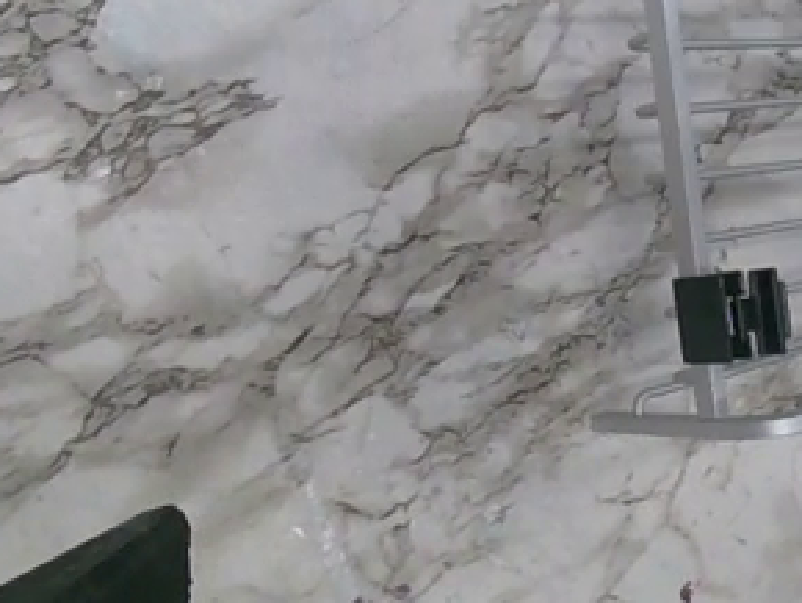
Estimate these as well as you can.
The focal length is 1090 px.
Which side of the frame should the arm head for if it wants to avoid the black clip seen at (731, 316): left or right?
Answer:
left
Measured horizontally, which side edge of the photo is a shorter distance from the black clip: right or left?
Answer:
right
